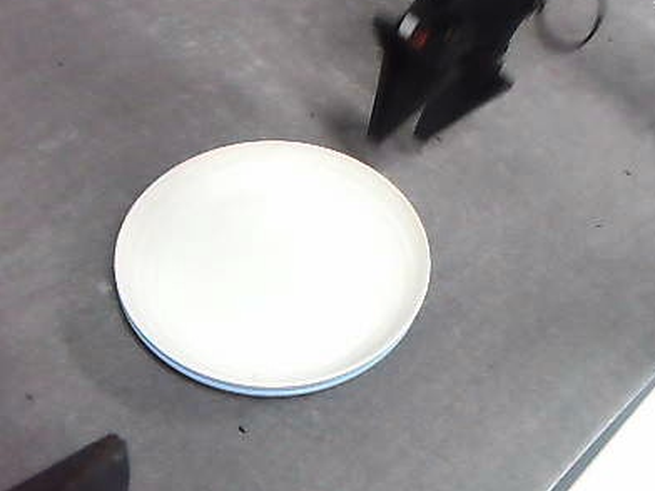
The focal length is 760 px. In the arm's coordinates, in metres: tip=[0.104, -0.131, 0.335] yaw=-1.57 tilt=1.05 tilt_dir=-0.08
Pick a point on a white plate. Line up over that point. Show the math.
White plate: pixel (271, 261)
Spot straight below the gripper: below the image
Error right in the image ≈ -0.058 m
Error up in the image ≈ 0.278 m
Image right, in the arm's axes = (cos(yaw), sin(yaw)) = (cos(-1.57), sin(-1.57)) = (0.001, -1.000)
Image up, in the arm's axes = (-sin(yaw), cos(yaw)) = (1.000, 0.001)
Move = error right × image right + error up × image up = -0.058 × (0.001, -1.000) + 0.278 × (1.000, 0.001) = (0.278, 0.058) m
Goal = tip + move = (0.104, -0.131) + (0.278, 0.058) = (0.382, -0.073) m
Distance to move = √(0.278² + 0.058²) = 0.284 m
Lined up to begin with (within 0.02 m)? 0.284 ≥ 0.02, so no
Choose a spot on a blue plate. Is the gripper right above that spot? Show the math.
Blue plate: pixel (251, 381)
Spot straight below the gripper: below the image
Error right in the image ≈ -0.059 m
Error up in the image ≈ 0.187 m
Image right, in the arm's axes = (cos(yaw), sin(yaw)) = (cos(-1.57), sin(-1.57)) = (0.001, -1.000)
Image up, in the arm's axes = (-sin(yaw), cos(yaw)) = (1.000, 0.001)
Move = error right × image right + error up × image up = -0.059 × (0.001, -1.000) + 0.187 × (1.000, 0.001) = (0.187, 0.059) m
Goal = tip + move = (0.104, -0.131) + (0.187, 0.059) = (0.291, -0.072) m
Distance to move = √(0.187² + 0.059²) = 0.196 m
Lined up (within 0.02 m)? 0.196 ≥ 0.02, so no
